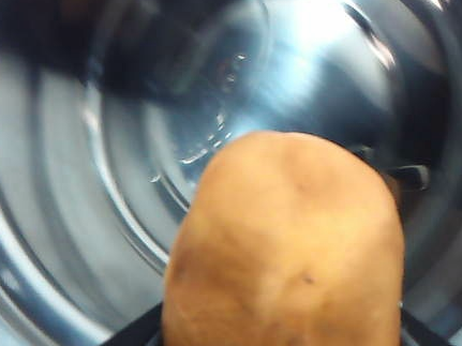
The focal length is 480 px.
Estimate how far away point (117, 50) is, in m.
0.243
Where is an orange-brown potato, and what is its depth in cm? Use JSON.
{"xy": [284, 275], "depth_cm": 8.9}
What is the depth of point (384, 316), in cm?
10.0
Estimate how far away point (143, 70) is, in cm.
24.9
